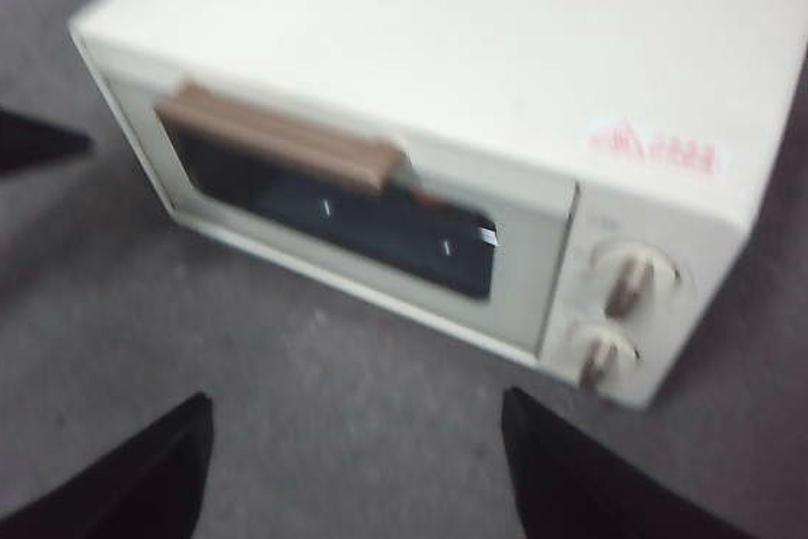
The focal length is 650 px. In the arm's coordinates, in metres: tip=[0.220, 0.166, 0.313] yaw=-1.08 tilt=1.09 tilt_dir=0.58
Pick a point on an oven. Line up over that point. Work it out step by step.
Oven: pixel (486, 38)
Spot straight below the gripper: below the picture
Error right in the picture ≈ 0.053 m
Error up in the picture ≈ 0.235 m
Picture right, in the arm's axes = (cos(yaw), sin(yaw)) = (cos(-1.08), sin(-1.08)) = (0.471, -0.882)
Picture up, in the arm's axes = (-sin(yaw), cos(yaw)) = (0.882, 0.471)
Move = error right × picture right + error up × picture up = 0.053 × (0.471, -0.882) + 0.235 × (0.882, 0.471) = (0.232, 0.064) m
New position = tip + move = (0.220, 0.166) + (0.232, 0.064) = (0.452, 0.230) m
Length of the move = √(0.232² + 0.064²) = 0.241 m
Lined up to begin with (within 0.02 m)? 0.241 ≥ 0.02, so no
